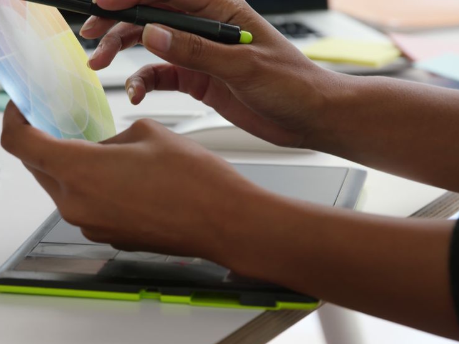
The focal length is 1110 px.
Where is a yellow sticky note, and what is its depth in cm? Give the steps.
Pixel: (353, 52)
Edges: (303, 49), (400, 54)
Span in the image = sqrt((400 - 303)^2 + (54 - 49)^2) = 97 px
Physical span: about 9.3 cm
Depth = focal length * physical span / span in the image = 1110 * 9.3 / 97 = 106.4 cm
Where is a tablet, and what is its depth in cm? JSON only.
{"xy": [165, 272], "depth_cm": 61.1}
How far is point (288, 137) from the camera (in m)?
0.77
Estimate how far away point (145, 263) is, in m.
0.62
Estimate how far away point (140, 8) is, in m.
0.68
